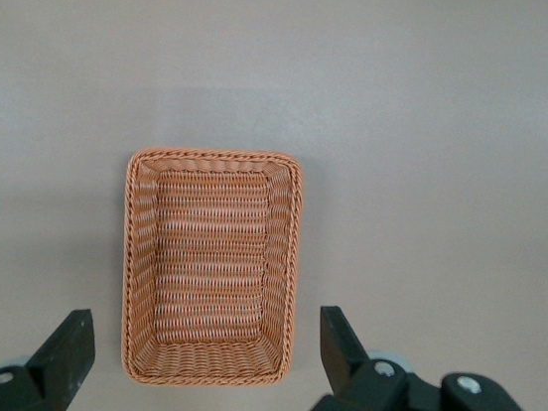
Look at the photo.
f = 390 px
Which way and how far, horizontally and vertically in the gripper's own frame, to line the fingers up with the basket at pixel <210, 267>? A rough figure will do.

left by 2 cm and down by 14 cm

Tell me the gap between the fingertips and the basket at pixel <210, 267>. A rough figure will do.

roughly 45 cm

